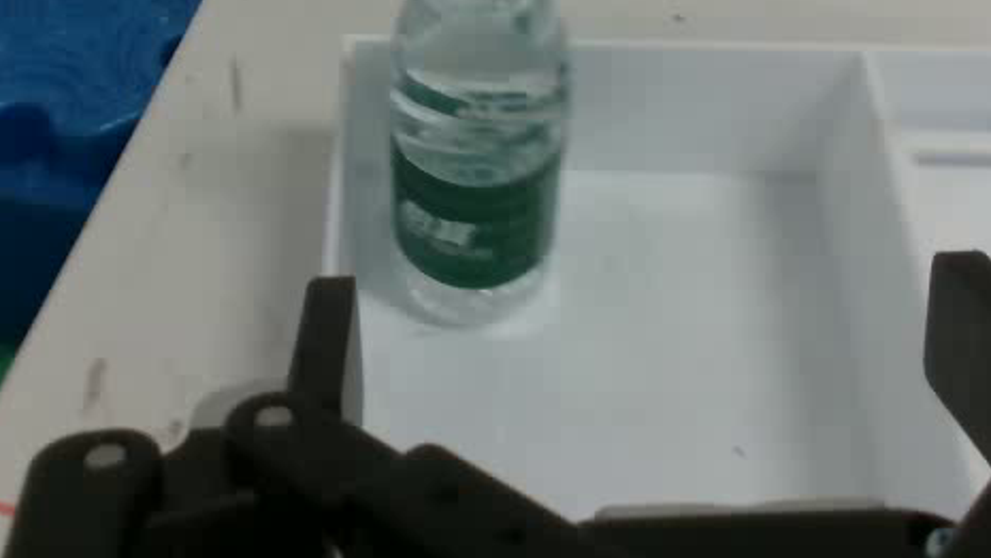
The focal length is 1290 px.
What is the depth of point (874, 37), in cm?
58.9
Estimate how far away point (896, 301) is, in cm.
44.4
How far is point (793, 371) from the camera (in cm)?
47.5
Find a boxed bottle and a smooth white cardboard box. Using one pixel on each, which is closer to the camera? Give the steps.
Boxed bottle: pixel (478, 109), depth ≈ 39.5 cm
Smooth white cardboard box: pixel (680, 348), depth ≈ 48.1 cm
Compare the depths: 39.5 < 48.1
Answer: boxed bottle
